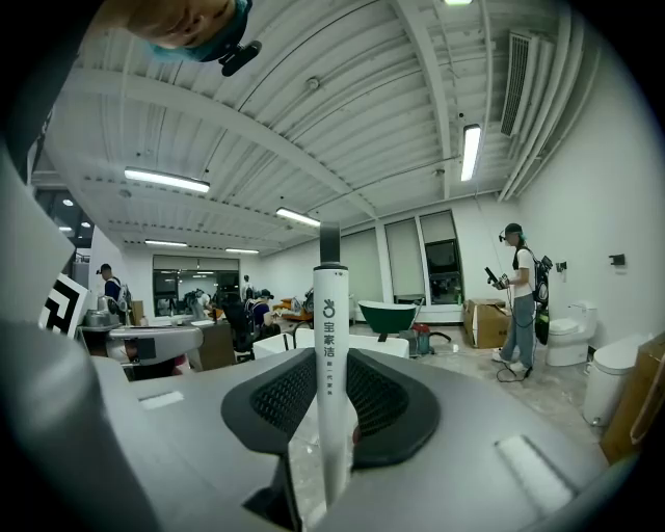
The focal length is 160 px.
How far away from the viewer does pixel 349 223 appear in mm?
4042

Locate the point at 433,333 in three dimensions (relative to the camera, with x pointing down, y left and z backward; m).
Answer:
(0.995, -1.566, -2.085)

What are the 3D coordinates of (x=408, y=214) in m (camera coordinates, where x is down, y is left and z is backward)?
(-1.305, -1.817, -3.416)

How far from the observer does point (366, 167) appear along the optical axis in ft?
6.98

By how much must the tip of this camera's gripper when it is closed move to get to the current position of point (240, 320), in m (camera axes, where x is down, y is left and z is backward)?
(0.613, 1.186, -1.690)

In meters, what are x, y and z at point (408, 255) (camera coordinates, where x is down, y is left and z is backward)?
(-0.328, -1.786, -3.457)

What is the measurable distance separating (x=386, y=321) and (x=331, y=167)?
294.0 cm

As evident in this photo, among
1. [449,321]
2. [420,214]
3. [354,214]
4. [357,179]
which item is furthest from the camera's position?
[354,214]

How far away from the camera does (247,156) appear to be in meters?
1.60

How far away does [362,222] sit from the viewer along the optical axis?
13.430 ft

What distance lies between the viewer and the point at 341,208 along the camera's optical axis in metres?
3.41

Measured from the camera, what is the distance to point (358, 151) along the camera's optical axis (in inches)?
70.07

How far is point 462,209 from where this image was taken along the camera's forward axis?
105.30 inches

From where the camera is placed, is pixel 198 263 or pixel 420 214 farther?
pixel 198 263

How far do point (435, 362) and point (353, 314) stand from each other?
2528 mm

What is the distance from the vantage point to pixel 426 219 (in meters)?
3.23

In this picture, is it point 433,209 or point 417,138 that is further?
point 433,209

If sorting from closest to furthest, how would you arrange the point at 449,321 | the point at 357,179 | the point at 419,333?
1. the point at 419,333
2. the point at 357,179
3. the point at 449,321

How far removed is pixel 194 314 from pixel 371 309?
16.025 feet

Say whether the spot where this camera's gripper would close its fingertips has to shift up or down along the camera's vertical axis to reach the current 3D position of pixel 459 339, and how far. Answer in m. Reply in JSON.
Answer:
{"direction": "down", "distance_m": 1.100}

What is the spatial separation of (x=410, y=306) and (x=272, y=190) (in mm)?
3464

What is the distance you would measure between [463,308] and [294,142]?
3839 millimetres

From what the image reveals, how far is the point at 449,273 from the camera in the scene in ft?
9.65

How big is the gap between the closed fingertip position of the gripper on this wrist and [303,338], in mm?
1833

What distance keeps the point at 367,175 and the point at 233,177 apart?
82.19 inches

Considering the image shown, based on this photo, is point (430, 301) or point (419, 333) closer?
point (419, 333)

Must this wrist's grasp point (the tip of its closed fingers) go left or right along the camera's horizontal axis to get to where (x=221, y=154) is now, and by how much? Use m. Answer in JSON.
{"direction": "left", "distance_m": 1.374}
